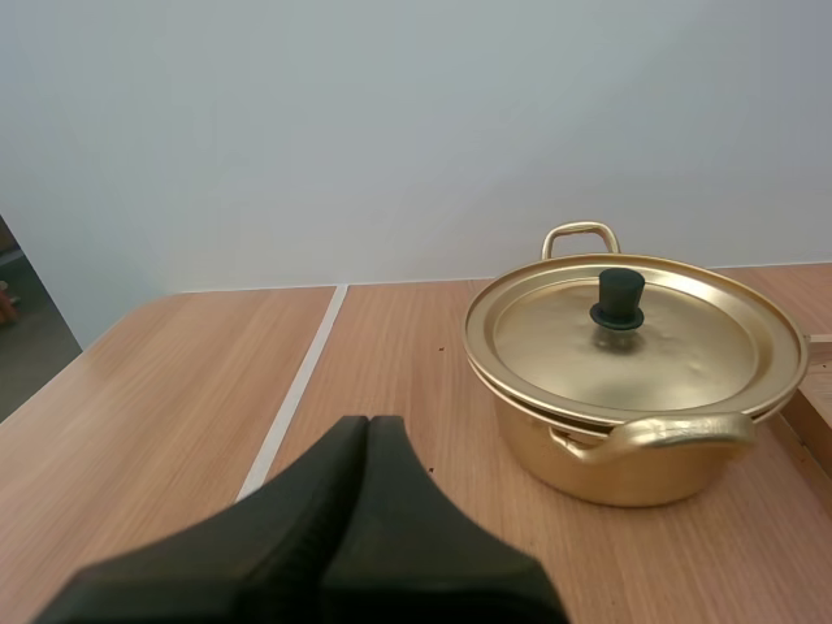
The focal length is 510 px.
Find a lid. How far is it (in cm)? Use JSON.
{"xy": [622, 345], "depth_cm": 25.3}
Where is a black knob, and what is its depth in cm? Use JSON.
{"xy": [616, 311], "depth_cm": 26.3}
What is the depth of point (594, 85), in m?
0.400
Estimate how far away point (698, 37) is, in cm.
37.6
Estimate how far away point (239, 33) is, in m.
0.401
